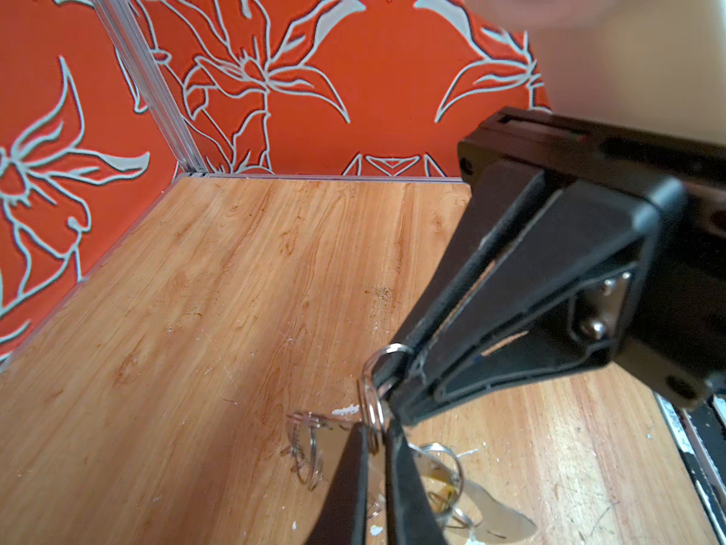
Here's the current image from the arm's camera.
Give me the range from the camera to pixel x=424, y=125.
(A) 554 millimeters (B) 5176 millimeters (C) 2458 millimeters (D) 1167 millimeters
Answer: A
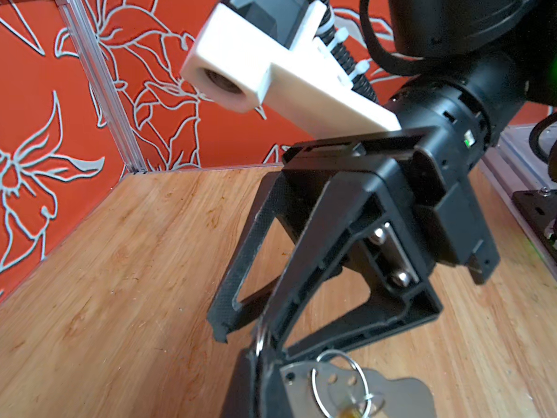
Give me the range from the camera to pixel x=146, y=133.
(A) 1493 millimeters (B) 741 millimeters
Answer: B
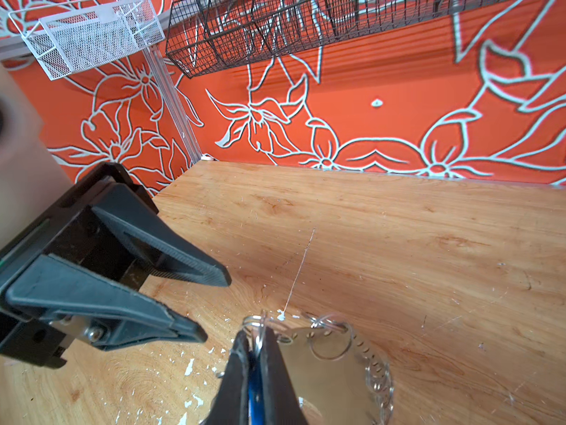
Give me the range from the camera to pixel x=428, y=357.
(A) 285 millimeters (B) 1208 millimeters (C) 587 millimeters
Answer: A
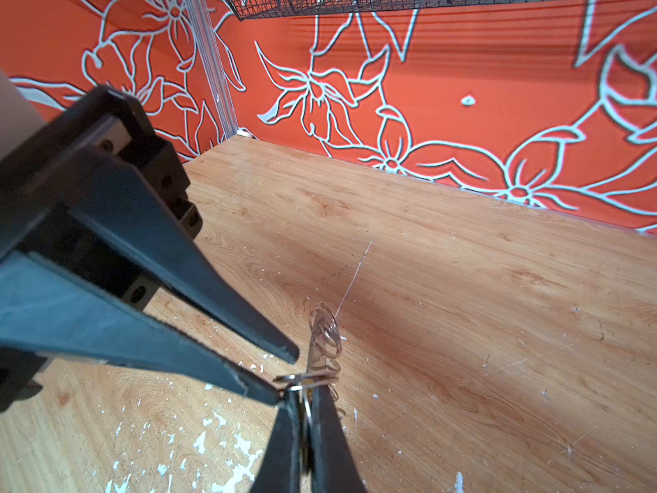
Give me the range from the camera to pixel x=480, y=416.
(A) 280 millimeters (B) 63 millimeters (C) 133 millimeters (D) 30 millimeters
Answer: A
